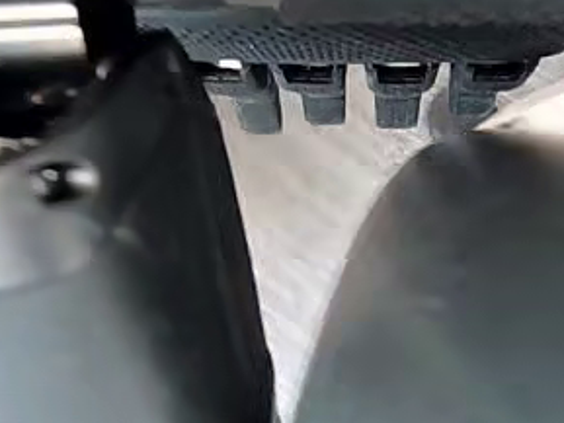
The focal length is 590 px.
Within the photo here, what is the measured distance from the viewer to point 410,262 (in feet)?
0.291

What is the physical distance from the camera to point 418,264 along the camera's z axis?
0.087 m

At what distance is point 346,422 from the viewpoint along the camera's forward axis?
0.226 ft

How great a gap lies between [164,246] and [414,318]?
3.7 cm

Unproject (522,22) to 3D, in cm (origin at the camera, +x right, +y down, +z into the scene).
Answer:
(3.0, -2.4, 7.2)

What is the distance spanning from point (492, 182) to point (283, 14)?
5.1 centimetres

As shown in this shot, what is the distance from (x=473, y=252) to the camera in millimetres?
84

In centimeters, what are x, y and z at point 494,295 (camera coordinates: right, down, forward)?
(2.8, 1.1, 7.5)

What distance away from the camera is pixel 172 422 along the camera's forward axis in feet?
0.197

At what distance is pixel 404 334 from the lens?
0.246 ft

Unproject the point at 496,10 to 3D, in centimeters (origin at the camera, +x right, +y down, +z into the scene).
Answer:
(2.2, -2.1, 6.0)

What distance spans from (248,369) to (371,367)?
1.6cm

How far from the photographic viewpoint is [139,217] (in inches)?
2.12

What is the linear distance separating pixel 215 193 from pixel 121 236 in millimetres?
14

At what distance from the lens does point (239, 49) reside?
0.292 ft

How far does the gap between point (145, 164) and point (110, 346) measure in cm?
1.7

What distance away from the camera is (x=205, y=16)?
72 millimetres
